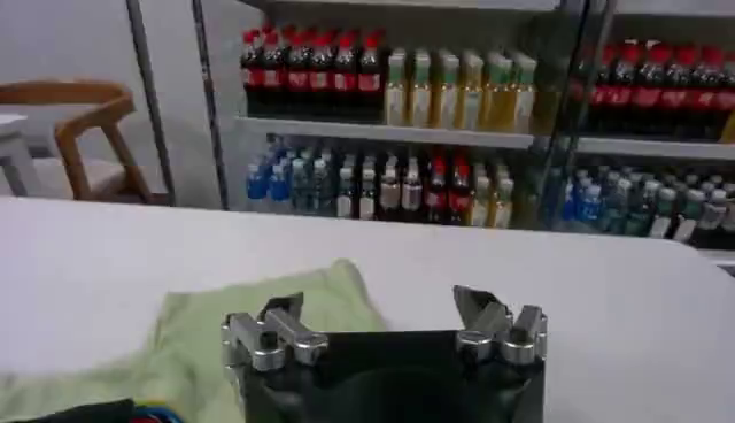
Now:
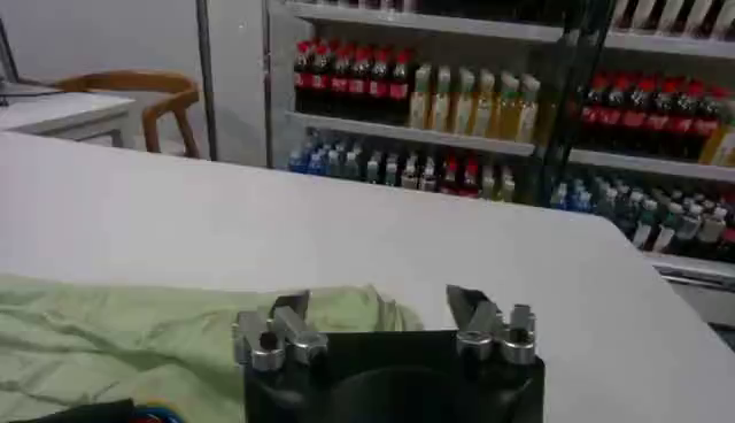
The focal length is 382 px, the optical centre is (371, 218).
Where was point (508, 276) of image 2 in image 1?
[597, 398]
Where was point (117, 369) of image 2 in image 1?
out of view
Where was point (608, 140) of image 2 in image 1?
[617, 124]
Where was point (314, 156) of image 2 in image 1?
[275, 168]
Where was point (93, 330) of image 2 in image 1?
out of view
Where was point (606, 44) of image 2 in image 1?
[619, 9]
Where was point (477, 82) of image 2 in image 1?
[461, 65]
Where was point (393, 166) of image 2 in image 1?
[370, 172]
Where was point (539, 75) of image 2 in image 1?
[531, 51]
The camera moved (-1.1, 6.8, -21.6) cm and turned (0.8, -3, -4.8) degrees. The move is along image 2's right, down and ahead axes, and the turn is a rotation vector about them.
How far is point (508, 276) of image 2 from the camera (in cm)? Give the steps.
In image 1: (597, 398)
Lens distortion: small
Without the rotation = (597, 398) rotated by (-0.8, 3, 4.8) degrees = (610, 430)
Parallax in y = 430 - 276 = 154 px
Pixels from centre = 430 - 218 = 212 px
Depth = (focal length * move down - pixels from centre * move ahead) / parallax = (382 * 6.8 - 212 * (-21.6)) / 154 = (2597.6 - (-4579.2)) / 154 = 7176.8 / 154 = 46.6 cm
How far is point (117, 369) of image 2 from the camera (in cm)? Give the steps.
In image 1: out of view, so can't triangulate
Depth: about 29.6 cm
